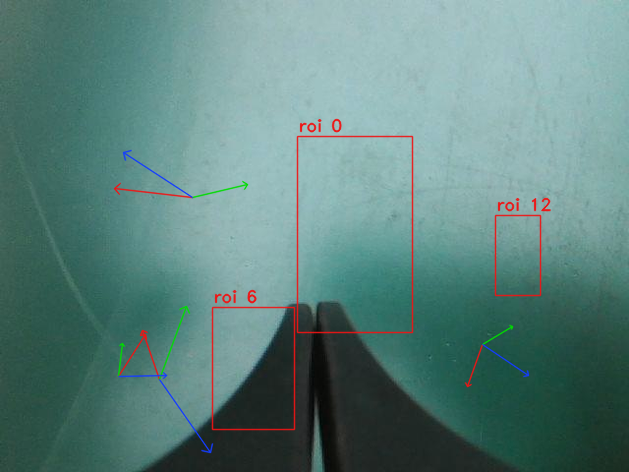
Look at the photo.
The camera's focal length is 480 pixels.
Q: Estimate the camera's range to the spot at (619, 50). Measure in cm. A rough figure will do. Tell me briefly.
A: Roughly 36 centimeters.
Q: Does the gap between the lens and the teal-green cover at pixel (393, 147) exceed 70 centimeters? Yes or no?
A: No.
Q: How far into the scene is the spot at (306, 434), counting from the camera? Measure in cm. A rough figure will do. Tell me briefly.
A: Depth: 7 centimeters.
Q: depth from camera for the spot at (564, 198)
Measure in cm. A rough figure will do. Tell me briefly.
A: 33 centimeters.
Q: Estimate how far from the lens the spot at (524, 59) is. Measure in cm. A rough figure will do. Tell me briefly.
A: 33 centimeters or so.
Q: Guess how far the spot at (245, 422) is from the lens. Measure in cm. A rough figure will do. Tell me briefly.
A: About 7 centimeters.
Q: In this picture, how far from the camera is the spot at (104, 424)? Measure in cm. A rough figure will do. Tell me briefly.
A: The camera is 21 centimeters from the spot at (104, 424).
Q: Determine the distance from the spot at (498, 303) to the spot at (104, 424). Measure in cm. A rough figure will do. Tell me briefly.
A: About 23 centimeters, straight-line.
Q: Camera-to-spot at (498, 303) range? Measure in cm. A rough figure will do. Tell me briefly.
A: 30 centimeters.
